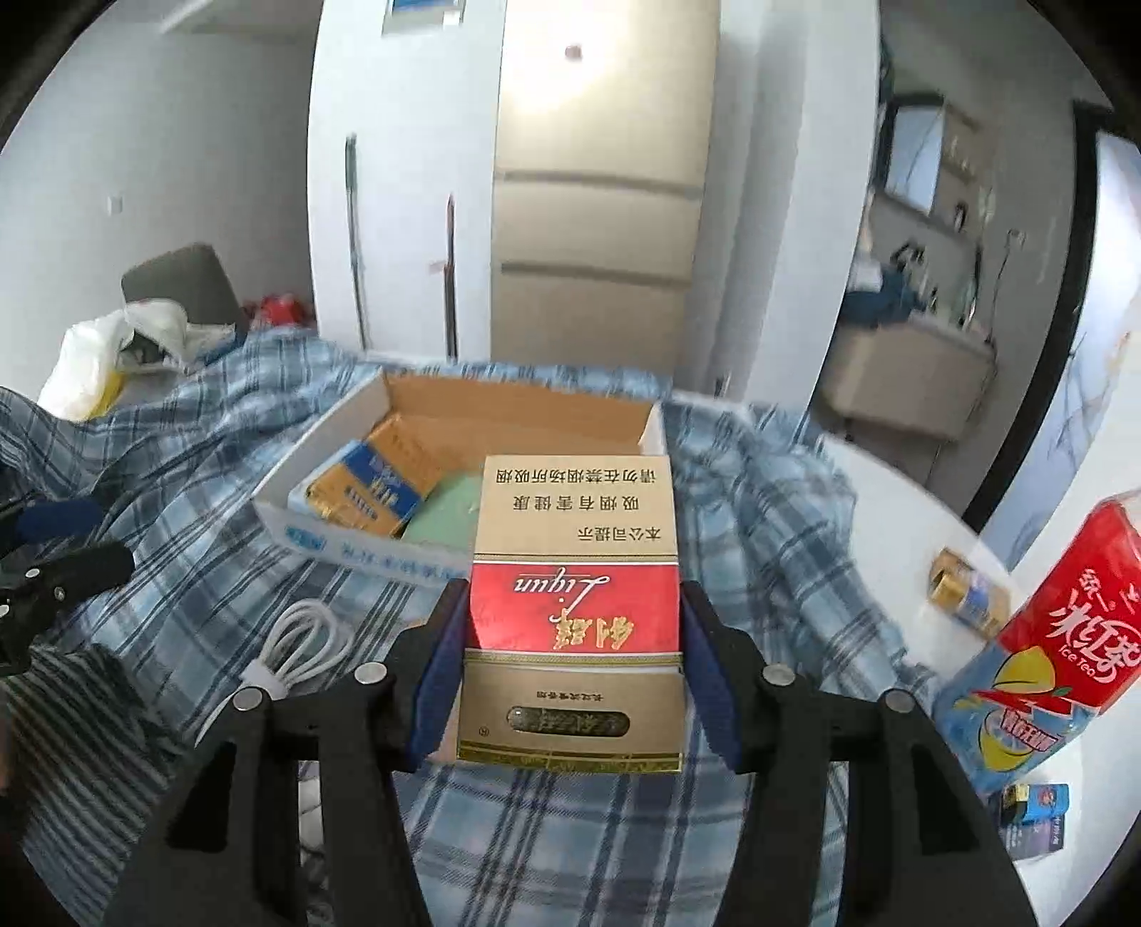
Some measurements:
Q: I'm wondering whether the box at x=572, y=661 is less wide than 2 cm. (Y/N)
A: N
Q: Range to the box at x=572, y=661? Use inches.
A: about 4.0 in
